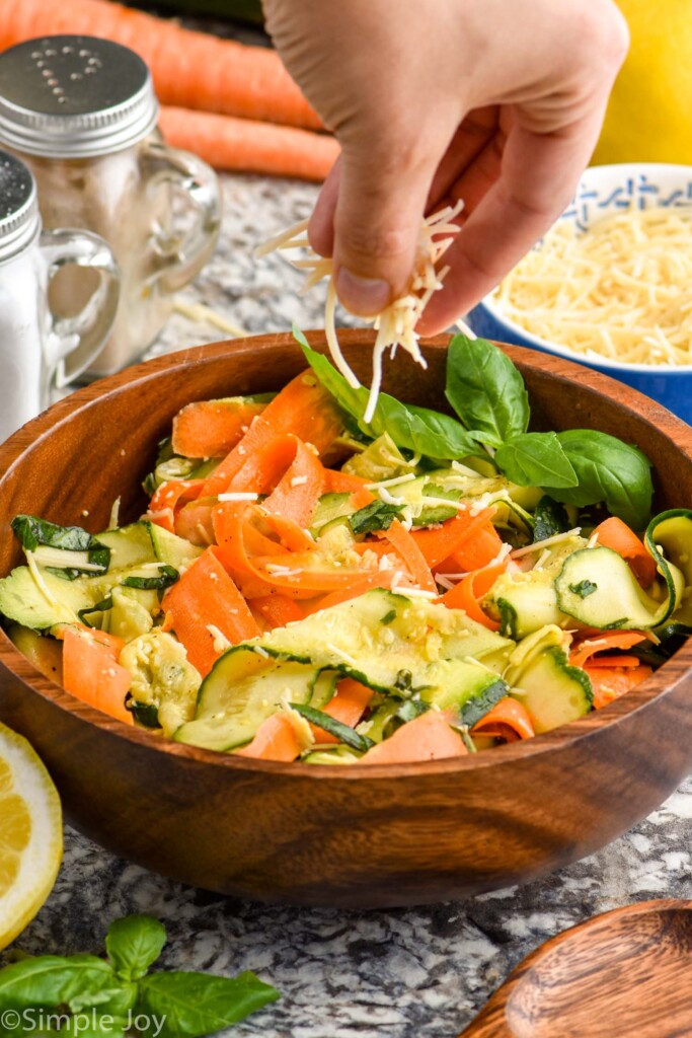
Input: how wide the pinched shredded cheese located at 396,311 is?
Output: Approximately 4.6 cm.
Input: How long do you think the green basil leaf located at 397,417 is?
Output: Approximately 7.0 cm.
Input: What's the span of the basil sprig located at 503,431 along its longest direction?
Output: Approximately 11.9 cm.
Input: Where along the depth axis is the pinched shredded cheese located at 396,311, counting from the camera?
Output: Approximately 54.2 cm.
